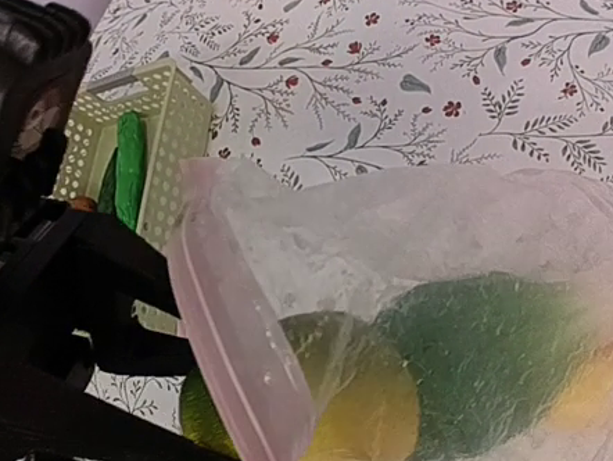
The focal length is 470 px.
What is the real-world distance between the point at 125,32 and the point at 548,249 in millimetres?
647

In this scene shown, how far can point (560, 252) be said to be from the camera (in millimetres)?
302

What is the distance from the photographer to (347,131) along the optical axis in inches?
17.03

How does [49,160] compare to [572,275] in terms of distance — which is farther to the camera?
[572,275]

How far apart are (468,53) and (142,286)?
1.228 feet

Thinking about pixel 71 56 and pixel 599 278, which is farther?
pixel 599 278

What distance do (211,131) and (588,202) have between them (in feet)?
1.248

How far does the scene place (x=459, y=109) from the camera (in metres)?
0.392

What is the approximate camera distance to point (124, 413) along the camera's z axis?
0.345 ft

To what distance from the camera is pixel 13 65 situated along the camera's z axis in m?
0.073

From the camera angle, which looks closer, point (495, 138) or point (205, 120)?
point (495, 138)

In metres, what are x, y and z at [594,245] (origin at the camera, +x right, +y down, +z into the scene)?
(0.208, 0.008, 0.299)

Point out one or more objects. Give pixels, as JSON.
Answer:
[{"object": "pale pink zipper", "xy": [232, 342]}]

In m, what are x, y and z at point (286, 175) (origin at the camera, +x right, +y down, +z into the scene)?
(-0.019, -0.052, 0.446)

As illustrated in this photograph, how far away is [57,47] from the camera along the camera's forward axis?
3.31 inches

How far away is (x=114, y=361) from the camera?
6.63 inches

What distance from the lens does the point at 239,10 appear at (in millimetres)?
550

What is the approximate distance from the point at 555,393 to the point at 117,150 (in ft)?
1.678
